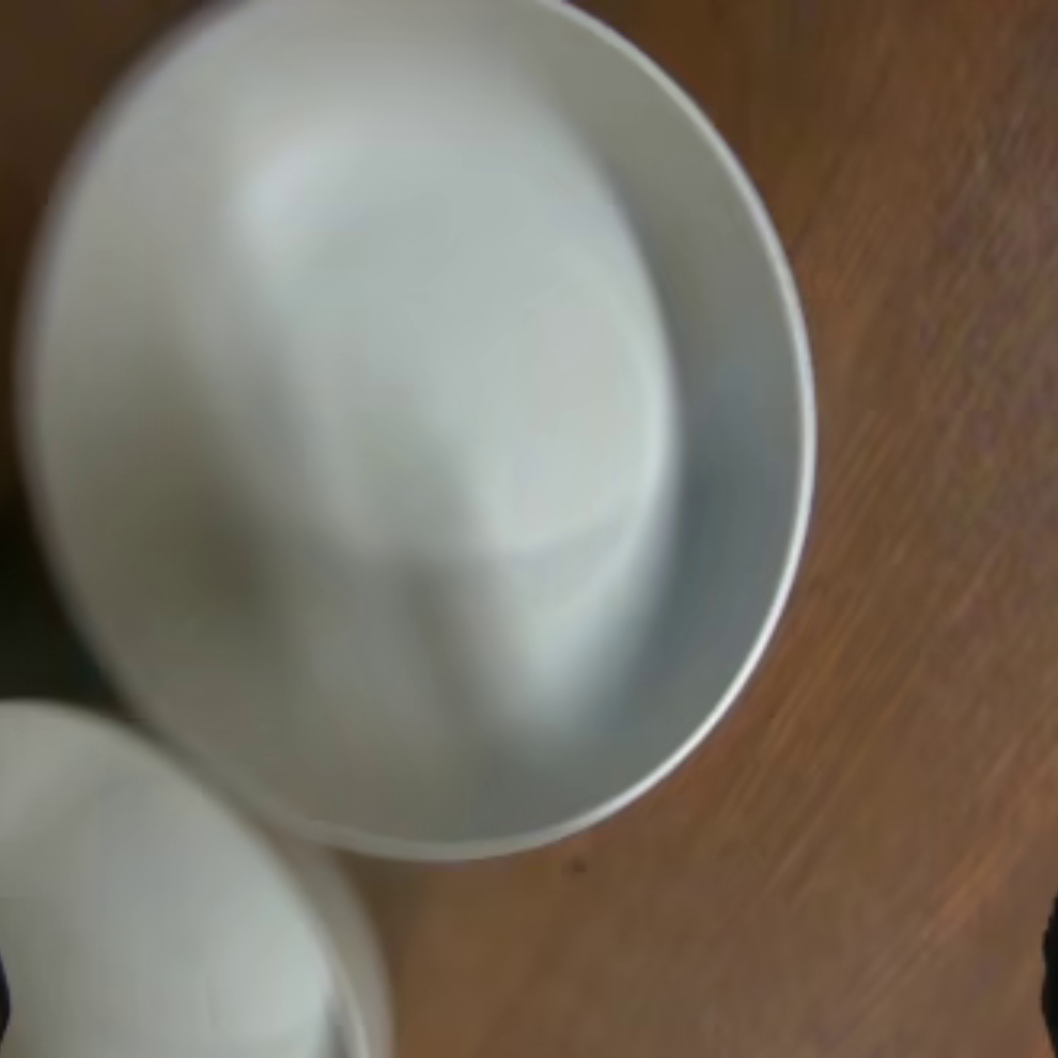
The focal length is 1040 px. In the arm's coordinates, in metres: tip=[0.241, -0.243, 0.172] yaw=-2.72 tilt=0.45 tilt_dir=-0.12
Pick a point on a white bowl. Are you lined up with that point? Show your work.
White bowl: pixel (421, 437)
Where the gripper would land: (758, 615)
Error right in the image ≈ -0.098 m
Error up in the image ≈ 0.032 m
Image right, in the arm's axes = (cos(yaw), sin(yaw)) = (cos(-2.72), sin(-2.72)) = (-0.912, -0.409)
Image up, in the arm's axes = (-sin(yaw), cos(yaw)) = (0.409, -0.912)
Move = error right × image right + error up × image up = -0.098 × (-0.912, -0.409) + 0.032 × (0.409, -0.912) = (0.102, 0.011) m
New position = tip + move = (0.241, -0.243) + (0.102, 0.011) = (0.343, -0.232) m
Distance to move = √(0.102² + 0.011²) = 0.103 m
Lined up (within 0.02 m)? 0.103 ≥ 0.02, so no
